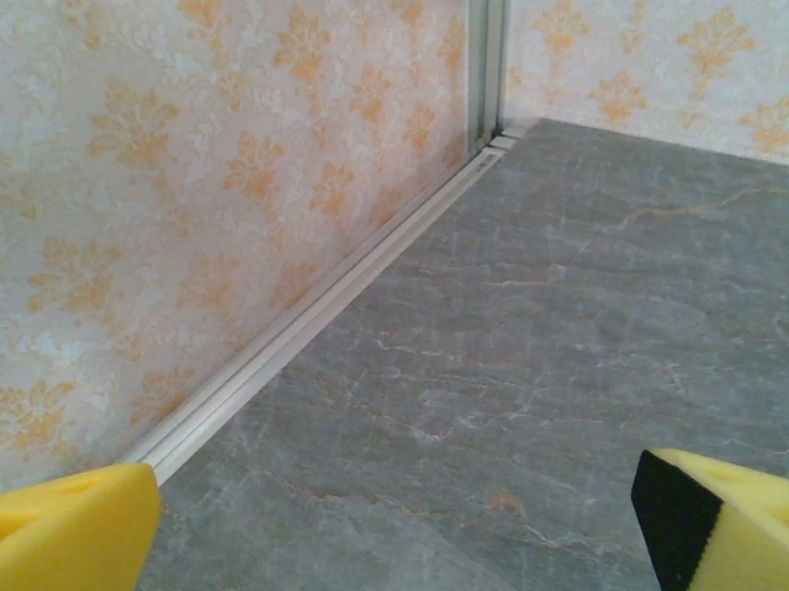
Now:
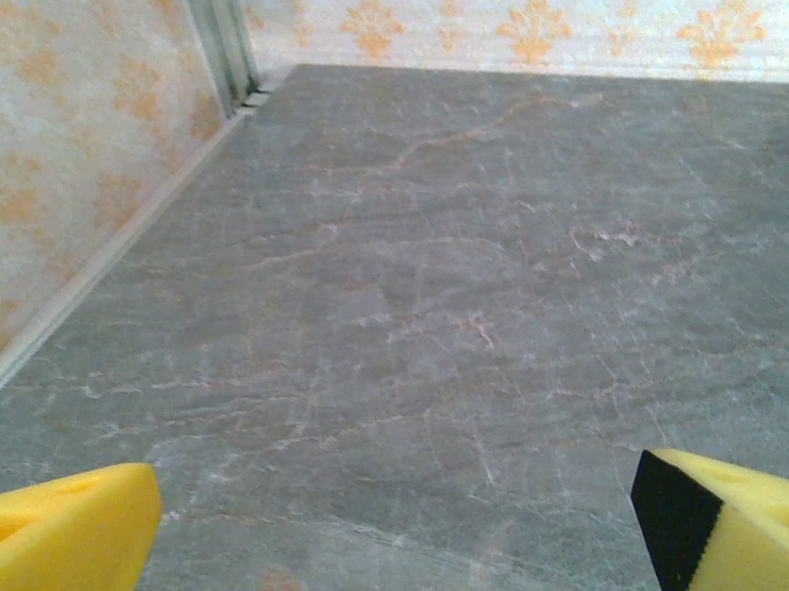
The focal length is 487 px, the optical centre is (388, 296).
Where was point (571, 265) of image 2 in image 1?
[767, 346]
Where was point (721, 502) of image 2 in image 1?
on the gripper
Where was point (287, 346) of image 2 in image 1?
[520, 349]
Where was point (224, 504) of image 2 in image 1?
[470, 441]
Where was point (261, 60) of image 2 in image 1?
[510, 109]
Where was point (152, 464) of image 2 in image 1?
[423, 402]
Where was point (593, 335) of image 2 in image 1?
[776, 407]
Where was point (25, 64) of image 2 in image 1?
[366, 108]
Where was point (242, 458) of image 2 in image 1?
[483, 416]
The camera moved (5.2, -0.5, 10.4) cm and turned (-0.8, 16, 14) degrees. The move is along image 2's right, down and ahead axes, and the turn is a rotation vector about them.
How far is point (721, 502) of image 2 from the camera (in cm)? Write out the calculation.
In image 1: it moves with the camera, so can't triangulate
Depth by eye ≈ 6.8 cm
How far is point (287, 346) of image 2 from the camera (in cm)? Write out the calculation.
In image 1: (520, 349)
Lens distortion: small
Without the rotation = (520, 349) rotated by (0.8, -16, -14) degrees = (390, 324)
Disparity in x = 390 − 287 = 103 px
Pixels from centre = 390 − 388 = 2 px
Depth = (focal length × move right − pixels from centre × move ahead) / disparity = (487 × 5.2 − 2 × 10.4) / 103 = (2532.4 − 20.8) / 103 = 2511.6 / 103 = 24.4 cm
